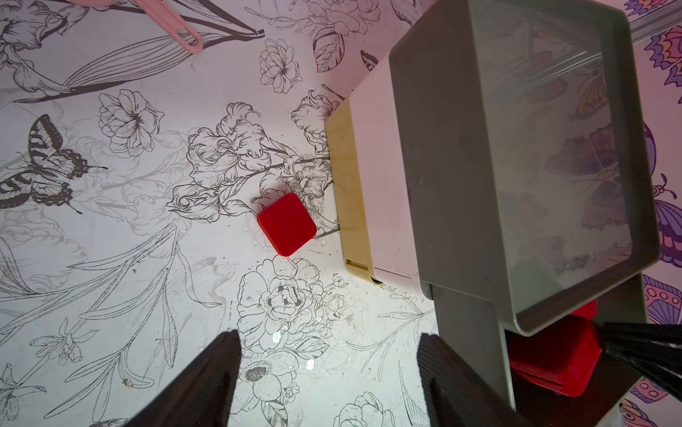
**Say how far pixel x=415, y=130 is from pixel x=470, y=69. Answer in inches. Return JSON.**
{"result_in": 2.0}

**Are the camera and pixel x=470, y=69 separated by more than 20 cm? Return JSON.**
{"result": false}

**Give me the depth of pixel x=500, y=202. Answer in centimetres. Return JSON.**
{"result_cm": 13.7}

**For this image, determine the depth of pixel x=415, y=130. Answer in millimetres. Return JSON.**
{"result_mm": 180}

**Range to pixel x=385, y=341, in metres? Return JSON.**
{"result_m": 0.354}

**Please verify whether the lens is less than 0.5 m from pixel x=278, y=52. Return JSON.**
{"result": true}

